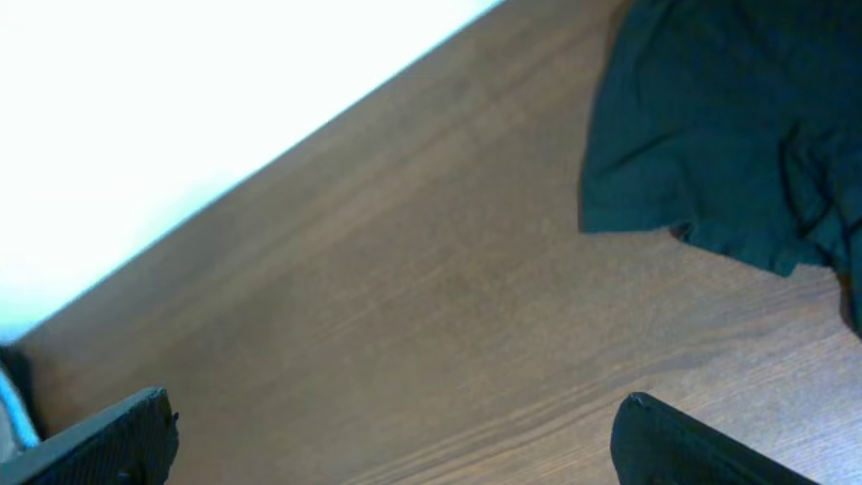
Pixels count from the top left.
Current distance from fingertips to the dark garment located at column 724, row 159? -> Estimated at 43.1 centimetres.
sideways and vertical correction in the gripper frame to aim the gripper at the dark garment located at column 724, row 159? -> Move the gripper 28.2 centimetres right and 3.0 centimetres down.
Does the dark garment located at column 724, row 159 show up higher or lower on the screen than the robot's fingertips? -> The dark garment located at column 724, row 159 is higher in the 2D image.
